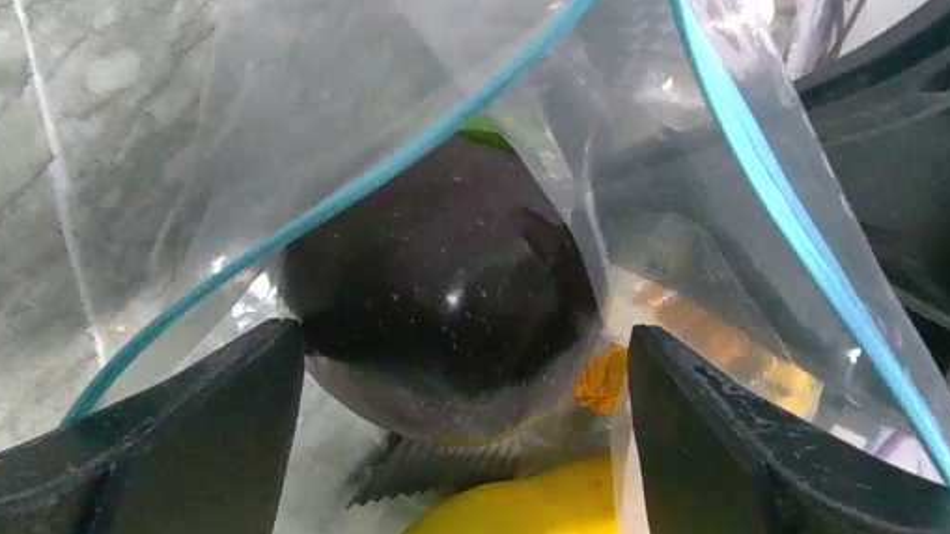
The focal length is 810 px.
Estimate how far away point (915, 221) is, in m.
0.145
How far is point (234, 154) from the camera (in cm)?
16.4
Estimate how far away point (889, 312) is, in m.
0.148
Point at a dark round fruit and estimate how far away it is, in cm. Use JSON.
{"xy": [435, 288], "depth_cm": 13.8}
